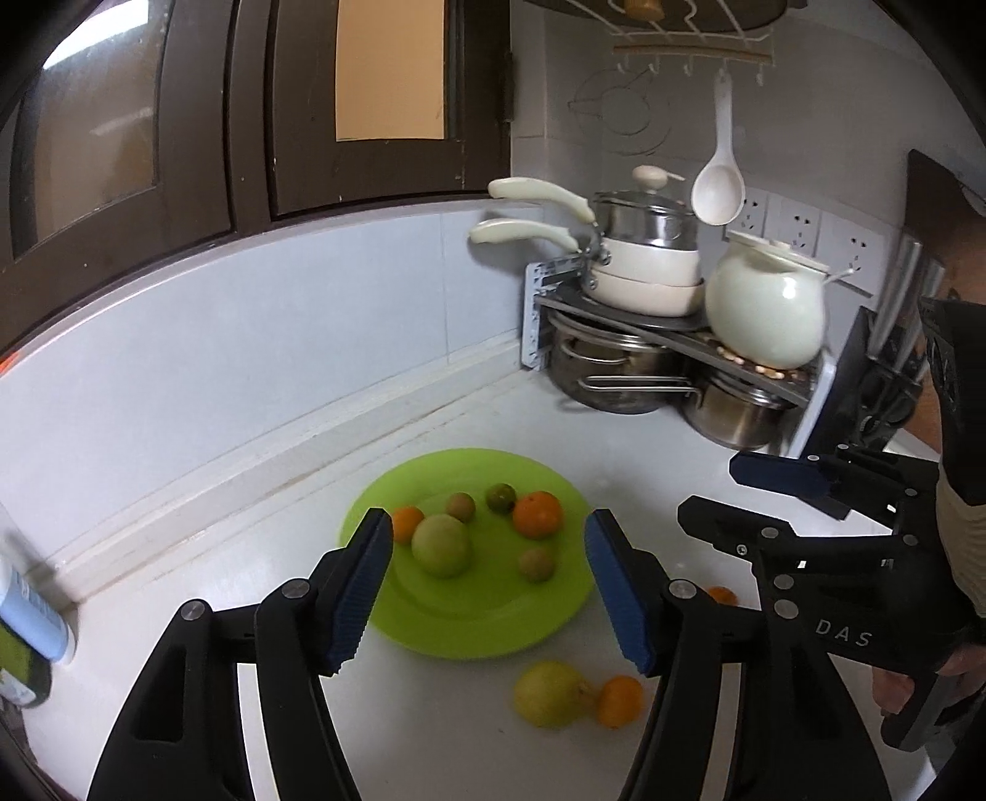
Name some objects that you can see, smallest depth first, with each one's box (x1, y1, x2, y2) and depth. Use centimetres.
- green round fruit: [513, 661, 595, 728]; 17.3 cm
- orange fruit: [596, 675, 644, 729]; 17.7 cm
- orange fruit: [707, 586, 739, 606]; 22.4 cm
- green plate: [340, 449, 593, 659]; 26.0 cm
- green round fruit: [411, 514, 472, 578]; 27.1 cm
- green round fruit: [518, 546, 556, 583]; 27.5 cm
- orange fruit: [511, 491, 564, 540]; 30.2 cm
- orange fruit: [391, 506, 425, 545]; 30.2 cm
- green round fruit: [445, 492, 476, 523]; 32.4 cm
- green round fruit: [485, 484, 517, 514]; 33.0 cm
- white ladle: [691, 69, 746, 226]; 33.8 cm
- stainless steel pot: [593, 190, 698, 251]; 37.4 cm
- white saucepan: [488, 166, 700, 287]; 38.4 cm
- stainless steel pot: [682, 369, 792, 450]; 39.6 cm
- white saucepan: [469, 219, 704, 317]; 40.1 cm
- stainless steel pot: [547, 311, 696, 414]; 43.4 cm
- metal pot rack: [521, 257, 818, 409]; 50.5 cm

